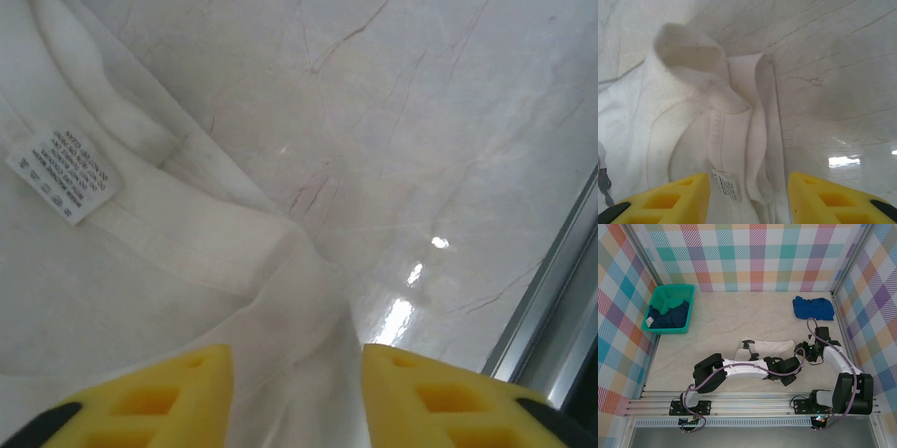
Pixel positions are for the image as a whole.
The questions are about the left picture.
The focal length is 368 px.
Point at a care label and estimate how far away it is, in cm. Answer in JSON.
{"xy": [66, 173], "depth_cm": 13.9}
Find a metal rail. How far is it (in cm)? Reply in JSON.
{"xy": [551, 308], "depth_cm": 14.8}
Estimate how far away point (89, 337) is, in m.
0.133
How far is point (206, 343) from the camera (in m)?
0.130
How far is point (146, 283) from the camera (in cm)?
13.4
